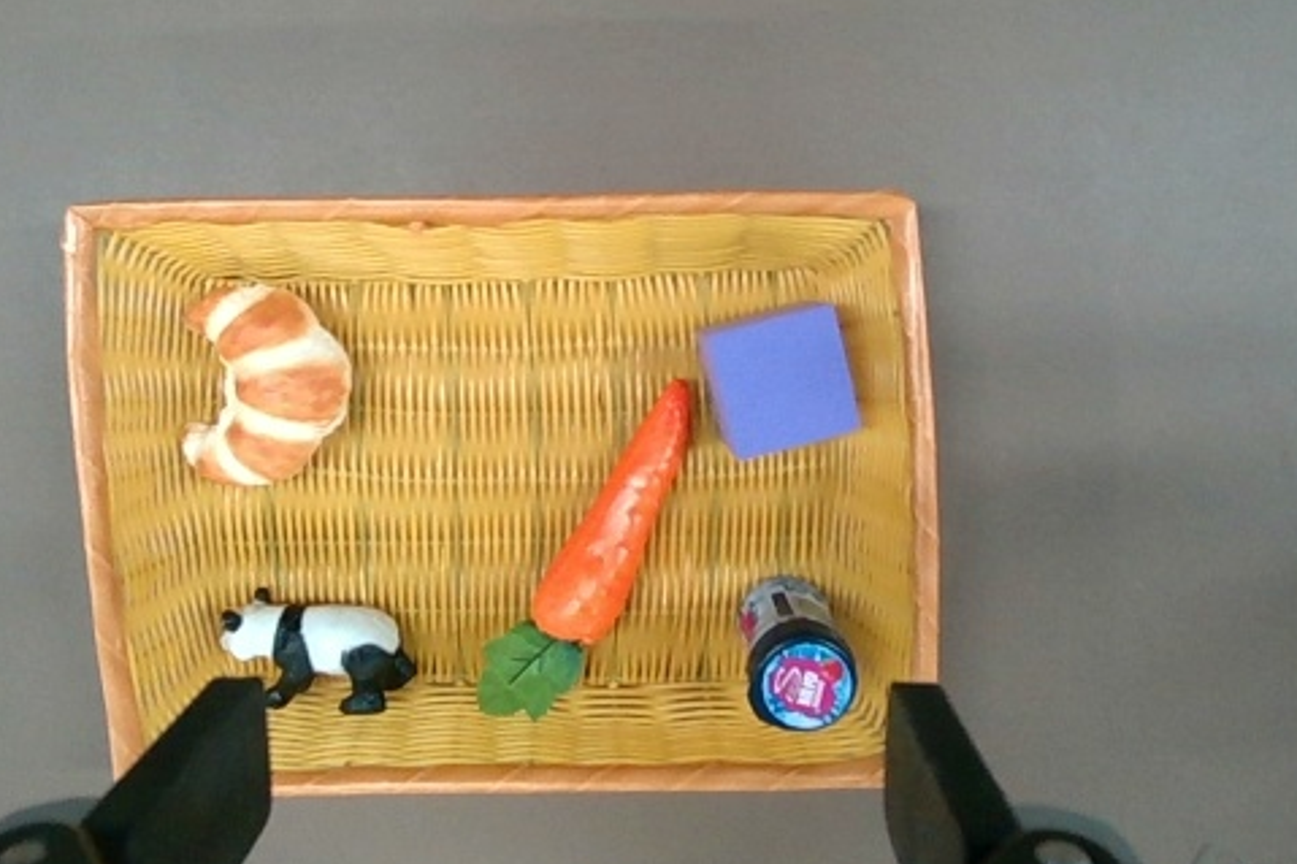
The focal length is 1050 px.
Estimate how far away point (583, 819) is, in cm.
56.9
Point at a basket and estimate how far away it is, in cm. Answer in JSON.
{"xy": [515, 334], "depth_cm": 54.6}
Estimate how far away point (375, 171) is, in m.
0.544
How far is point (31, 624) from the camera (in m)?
0.557
